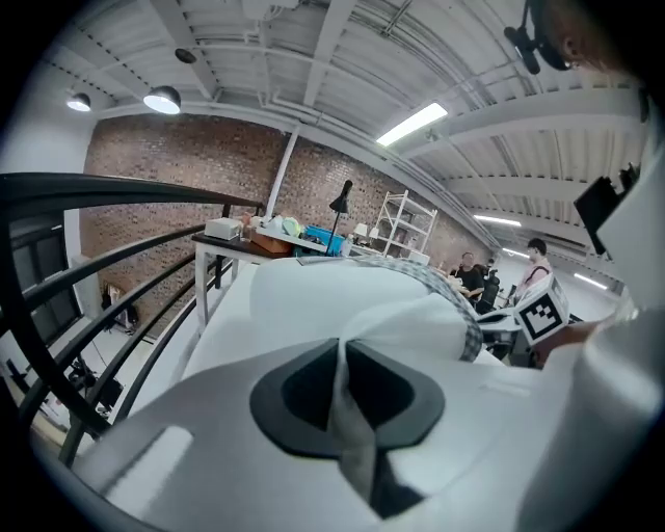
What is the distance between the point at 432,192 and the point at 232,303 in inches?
178.38

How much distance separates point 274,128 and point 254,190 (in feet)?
4.068

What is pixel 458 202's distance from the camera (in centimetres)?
319.7

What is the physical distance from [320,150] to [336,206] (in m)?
2.398

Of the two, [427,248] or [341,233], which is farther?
[427,248]

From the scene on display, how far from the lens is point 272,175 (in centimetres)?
251.0

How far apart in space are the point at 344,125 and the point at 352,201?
140.5cm

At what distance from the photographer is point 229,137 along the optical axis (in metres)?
2.066

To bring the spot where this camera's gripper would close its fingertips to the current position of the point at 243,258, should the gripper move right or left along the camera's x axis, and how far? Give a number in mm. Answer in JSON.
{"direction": "left", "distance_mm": 490}

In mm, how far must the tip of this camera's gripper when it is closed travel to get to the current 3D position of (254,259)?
780

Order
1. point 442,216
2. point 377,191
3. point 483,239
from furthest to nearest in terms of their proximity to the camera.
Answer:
point 483,239
point 442,216
point 377,191

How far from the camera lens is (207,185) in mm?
2212

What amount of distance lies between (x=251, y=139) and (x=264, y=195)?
3.603ft

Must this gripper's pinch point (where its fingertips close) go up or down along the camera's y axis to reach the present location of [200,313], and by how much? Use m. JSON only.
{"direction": "down", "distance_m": 0.256}

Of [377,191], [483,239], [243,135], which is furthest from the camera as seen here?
[483,239]

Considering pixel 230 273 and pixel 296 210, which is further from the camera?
pixel 296 210

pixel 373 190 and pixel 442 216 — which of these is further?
pixel 442 216

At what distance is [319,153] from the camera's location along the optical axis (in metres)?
2.614

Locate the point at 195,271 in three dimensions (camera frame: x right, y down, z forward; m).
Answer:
(-0.763, 0.050, 0.680)

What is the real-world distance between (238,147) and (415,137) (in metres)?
3.128

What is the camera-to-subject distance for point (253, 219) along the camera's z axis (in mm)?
958

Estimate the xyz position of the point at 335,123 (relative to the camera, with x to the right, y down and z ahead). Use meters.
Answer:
(-0.041, -2.250, 2.050)

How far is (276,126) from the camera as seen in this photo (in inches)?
87.71

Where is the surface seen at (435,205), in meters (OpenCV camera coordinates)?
(2.587, -1.510, 3.627)

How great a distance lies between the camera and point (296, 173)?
2.615 meters

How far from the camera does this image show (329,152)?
2655 millimetres

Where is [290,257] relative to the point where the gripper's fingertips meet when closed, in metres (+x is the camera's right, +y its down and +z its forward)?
(-0.261, -0.082, 0.713)
